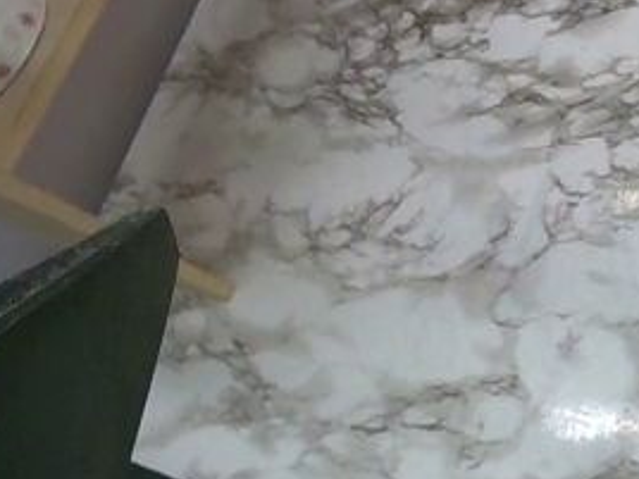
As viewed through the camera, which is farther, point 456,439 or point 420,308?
point 420,308

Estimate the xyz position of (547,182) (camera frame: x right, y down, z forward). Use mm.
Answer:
(145, -36, 588)

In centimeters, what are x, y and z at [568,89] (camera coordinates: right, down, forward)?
(16.6, -10.0, 60.7)

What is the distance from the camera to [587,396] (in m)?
0.512

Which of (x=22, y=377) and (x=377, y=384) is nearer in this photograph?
(x=22, y=377)

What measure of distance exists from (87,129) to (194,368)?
32.8cm

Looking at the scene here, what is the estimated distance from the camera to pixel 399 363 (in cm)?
61.6

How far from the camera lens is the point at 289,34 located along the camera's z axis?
0.867 meters

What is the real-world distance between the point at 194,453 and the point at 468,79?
33.5 centimetres

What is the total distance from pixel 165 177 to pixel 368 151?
259 millimetres

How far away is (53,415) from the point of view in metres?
0.116

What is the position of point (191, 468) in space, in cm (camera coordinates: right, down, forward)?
(-8.7, 16.1, 71.7)

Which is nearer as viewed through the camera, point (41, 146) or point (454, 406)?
point (454, 406)

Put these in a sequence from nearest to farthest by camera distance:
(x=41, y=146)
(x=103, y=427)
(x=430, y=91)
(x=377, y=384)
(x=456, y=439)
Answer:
(x=103, y=427) → (x=456, y=439) → (x=377, y=384) → (x=430, y=91) → (x=41, y=146)

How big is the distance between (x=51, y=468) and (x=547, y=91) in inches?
21.62

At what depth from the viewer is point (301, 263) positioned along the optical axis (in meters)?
0.722

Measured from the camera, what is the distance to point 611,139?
1.856ft

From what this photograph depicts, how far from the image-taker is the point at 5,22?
660 millimetres

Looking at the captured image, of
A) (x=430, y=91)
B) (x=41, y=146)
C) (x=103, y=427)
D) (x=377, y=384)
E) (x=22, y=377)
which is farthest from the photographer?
(x=41, y=146)

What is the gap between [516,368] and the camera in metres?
0.551

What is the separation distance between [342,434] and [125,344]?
50.4 cm

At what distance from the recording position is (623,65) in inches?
22.88

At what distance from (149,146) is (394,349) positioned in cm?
42.7
